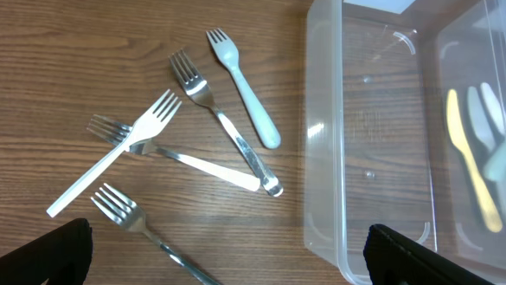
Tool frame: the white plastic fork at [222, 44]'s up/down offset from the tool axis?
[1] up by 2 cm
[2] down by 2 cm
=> 1
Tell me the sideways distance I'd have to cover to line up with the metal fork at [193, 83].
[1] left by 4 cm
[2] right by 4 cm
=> 1
